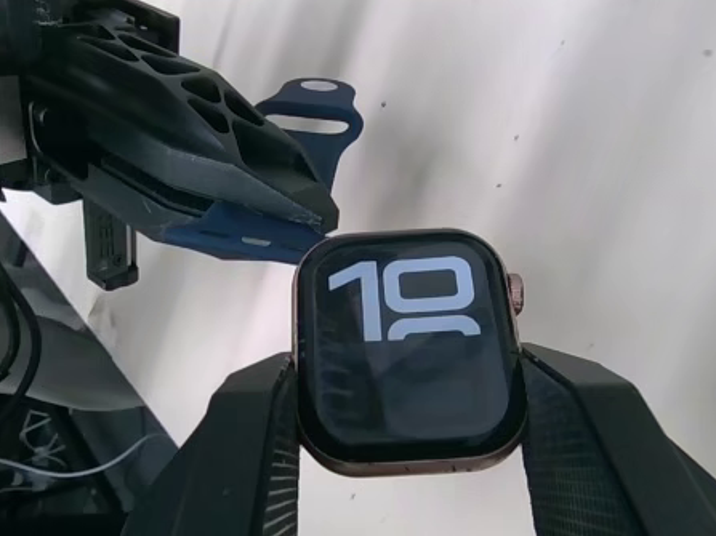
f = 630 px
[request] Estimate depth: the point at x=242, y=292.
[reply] Somewhere near 0.262 metres.
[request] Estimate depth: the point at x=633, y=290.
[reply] Somewhere near 0.149 metres.
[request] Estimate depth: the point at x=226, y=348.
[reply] Somewhere near 0.264 metres.
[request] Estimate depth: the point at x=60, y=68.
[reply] Somewhere near 0.114 metres.
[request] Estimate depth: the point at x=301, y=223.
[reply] Somewhere near 0.112 metres.
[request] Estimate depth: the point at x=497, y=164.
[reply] Somewhere near 0.184 metres.
